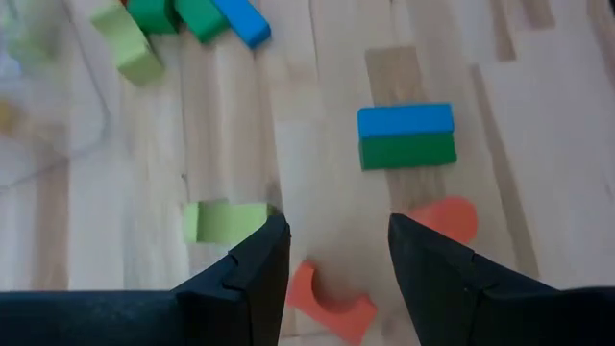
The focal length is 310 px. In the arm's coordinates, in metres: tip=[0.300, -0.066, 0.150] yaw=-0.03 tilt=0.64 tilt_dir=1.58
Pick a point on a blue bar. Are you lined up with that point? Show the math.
Blue bar: pixel (426, 118)
Spot straight below the gripper: (329, 252)
Error right in the picture ≈ 0.080 m
Error up in the picture ≈ 0.103 m
Picture right, in the arm's axes = (cos(yaw), sin(yaw)) = (cos(-0.03), sin(-0.03)) = (1.000, -0.030)
Picture up, in the arm's axes = (-sin(yaw), cos(yaw)) = (0.030, 1.000)
Move = error right × picture right + error up × picture up = 0.080 × (1.000, -0.030) + 0.103 × (0.030, 1.000) = (0.083, 0.101) m
New position = tip + move = (0.300, -0.066) + (0.083, 0.101) = (0.383, 0.035) m
Length of the move = √(0.083² + 0.101²) = 0.131 m
Lined up (within 0.02 m)? 0.131 ≥ 0.02, so no
